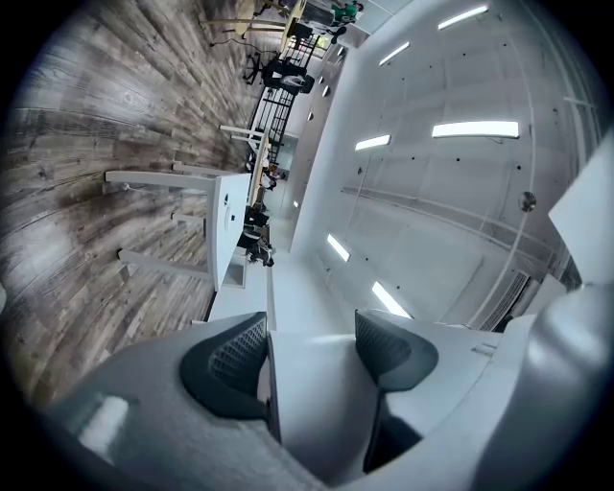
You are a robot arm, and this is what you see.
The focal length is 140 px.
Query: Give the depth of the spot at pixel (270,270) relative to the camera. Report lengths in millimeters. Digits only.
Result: 4157
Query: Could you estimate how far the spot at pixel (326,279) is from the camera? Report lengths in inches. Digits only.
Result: 162.5
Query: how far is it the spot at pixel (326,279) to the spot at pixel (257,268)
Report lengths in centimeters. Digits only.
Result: 204.7
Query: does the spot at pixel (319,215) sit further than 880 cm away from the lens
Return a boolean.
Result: False
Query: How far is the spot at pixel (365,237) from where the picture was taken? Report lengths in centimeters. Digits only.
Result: 330.5
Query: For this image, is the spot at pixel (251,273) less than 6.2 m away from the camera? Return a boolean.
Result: True
